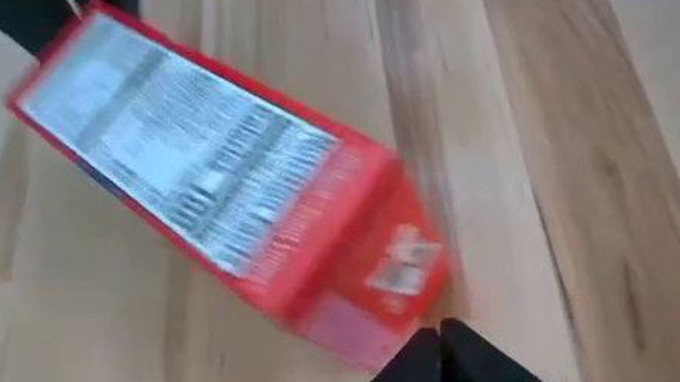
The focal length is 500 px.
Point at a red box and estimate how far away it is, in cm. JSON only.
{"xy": [281, 197], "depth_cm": 10.9}
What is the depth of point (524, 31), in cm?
19.1
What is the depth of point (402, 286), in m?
0.140
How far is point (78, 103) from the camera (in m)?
0.136
